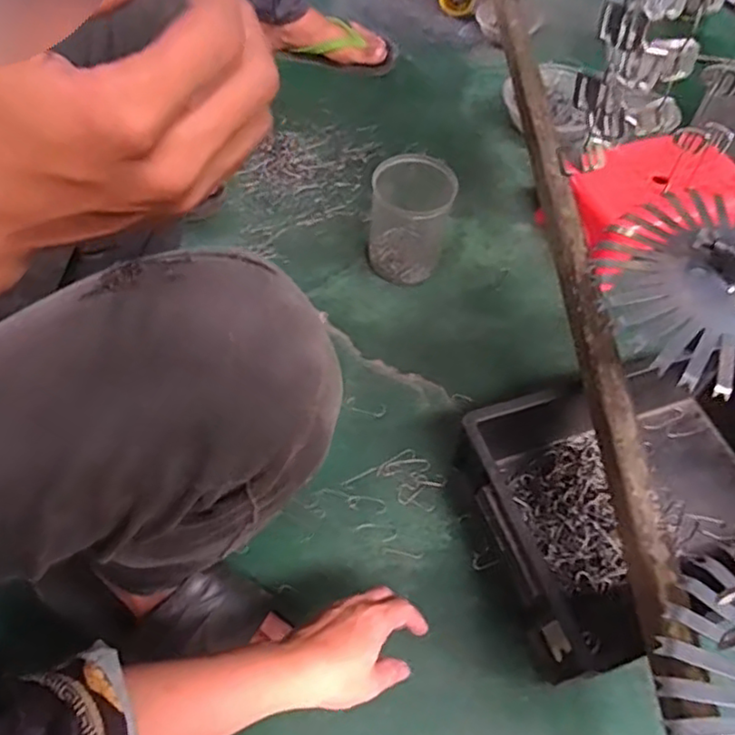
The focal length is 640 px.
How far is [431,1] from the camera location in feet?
4.046

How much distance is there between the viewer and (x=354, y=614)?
47.6 centimetres

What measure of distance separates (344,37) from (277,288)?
0.985 m

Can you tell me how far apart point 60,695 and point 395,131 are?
917mm

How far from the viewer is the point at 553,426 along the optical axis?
717 millimetres

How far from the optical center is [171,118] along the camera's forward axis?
0.691 feet

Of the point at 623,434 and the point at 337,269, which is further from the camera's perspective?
the point at 337,269

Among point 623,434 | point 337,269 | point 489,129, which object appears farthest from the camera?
point 489,129

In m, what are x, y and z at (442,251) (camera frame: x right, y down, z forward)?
(0.104, -0.160, 0.881)

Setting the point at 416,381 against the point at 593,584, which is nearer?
the point at 593,584

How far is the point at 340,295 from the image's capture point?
0.845 metres

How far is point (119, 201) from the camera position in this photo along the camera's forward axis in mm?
227

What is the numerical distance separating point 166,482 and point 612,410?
1.456ft

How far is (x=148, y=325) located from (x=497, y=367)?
615mm

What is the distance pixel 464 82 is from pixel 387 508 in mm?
792

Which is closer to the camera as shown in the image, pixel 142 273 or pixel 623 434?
pixel 142 273

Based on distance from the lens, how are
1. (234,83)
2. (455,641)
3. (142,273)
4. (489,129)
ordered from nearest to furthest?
1. (234,83)
2. (142,273)
3. (455,641)
4. (489,129)

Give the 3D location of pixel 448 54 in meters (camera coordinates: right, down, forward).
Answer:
(0.149, -0.572, 1.165)

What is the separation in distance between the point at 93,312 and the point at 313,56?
1017mm

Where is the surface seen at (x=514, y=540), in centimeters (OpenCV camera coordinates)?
(13.0, 15.3, 56.3)

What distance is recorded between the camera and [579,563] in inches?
25.25

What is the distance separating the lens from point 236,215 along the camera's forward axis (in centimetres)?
90.7

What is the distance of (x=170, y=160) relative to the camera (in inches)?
8.59
